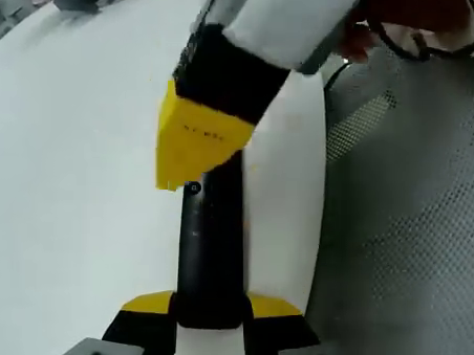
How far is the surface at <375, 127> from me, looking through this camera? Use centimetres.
Roughly 15.4 centimeters.

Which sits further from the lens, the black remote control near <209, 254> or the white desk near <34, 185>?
The white desk is further.

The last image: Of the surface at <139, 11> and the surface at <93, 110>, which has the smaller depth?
The surface at <93, 110> is nearer.

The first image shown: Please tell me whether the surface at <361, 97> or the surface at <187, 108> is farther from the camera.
I think the surface at <361, 97>.

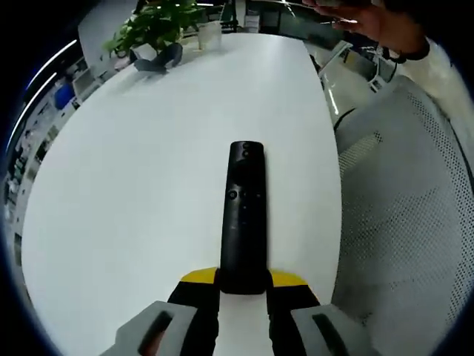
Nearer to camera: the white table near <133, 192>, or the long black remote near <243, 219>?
The long black remote is in front.

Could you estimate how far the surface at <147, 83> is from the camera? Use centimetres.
About 30.9 centimeters from the camera.

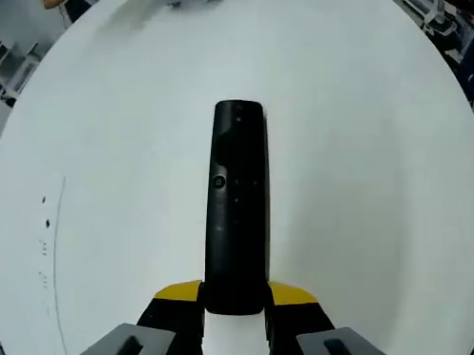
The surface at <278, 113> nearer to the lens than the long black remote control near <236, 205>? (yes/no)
No.

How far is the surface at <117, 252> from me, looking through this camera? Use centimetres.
14.3 centimeters from the camera.

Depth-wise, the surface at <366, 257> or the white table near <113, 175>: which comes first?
Should be the surface at <366, 257>.

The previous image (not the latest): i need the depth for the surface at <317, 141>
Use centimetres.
Approximately 19.3 centimeters.

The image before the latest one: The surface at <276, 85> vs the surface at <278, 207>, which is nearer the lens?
It's the surface at <278, 207>.

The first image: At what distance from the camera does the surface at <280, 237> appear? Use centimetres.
The surface at <280, 237> sits about 14.5 centimeters away.

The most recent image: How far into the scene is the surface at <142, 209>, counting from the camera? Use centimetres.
Its depth is about 15.2 centimeters.

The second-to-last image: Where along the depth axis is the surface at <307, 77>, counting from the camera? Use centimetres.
The depth is 30.0 centimeters.

